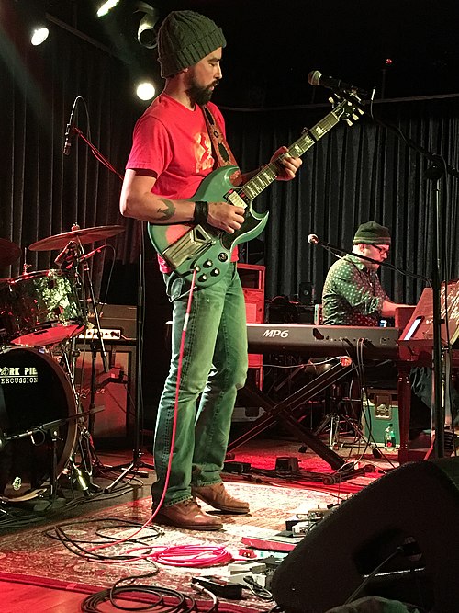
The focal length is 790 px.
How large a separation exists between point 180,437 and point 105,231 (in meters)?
1.29

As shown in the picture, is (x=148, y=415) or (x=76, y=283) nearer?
(x=76, y=283)

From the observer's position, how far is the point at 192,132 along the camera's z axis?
9.69 feet

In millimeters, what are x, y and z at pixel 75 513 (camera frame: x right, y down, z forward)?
(-622, 836, 3189)

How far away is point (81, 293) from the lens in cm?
367

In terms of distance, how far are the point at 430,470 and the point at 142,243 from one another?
304cm

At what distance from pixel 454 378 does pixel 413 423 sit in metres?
0.77

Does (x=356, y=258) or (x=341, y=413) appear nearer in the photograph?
(x=356, y=258)

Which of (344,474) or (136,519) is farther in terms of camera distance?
(344,474)

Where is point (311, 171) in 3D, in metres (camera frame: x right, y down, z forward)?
(0.90, -1.48, 8.64)

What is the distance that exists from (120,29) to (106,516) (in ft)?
11.2

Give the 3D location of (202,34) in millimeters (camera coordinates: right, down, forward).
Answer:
(-101, -1009, 2926)

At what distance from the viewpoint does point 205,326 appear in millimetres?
2855

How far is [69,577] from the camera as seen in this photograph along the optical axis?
218cm

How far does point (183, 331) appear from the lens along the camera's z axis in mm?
2842

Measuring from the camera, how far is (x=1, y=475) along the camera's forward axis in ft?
11.1

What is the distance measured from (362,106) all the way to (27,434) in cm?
191

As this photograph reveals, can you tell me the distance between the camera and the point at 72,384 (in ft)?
12.3

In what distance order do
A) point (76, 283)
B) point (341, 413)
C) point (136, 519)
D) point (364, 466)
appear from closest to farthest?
point (136, 519)
point (76, 283)
point (364, 466)
point (341, 413)

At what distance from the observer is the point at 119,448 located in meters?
5.55

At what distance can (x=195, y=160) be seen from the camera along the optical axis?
116 inches

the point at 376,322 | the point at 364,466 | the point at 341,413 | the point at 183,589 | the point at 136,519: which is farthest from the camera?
the point at 341,413

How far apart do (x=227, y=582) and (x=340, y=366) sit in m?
2.36
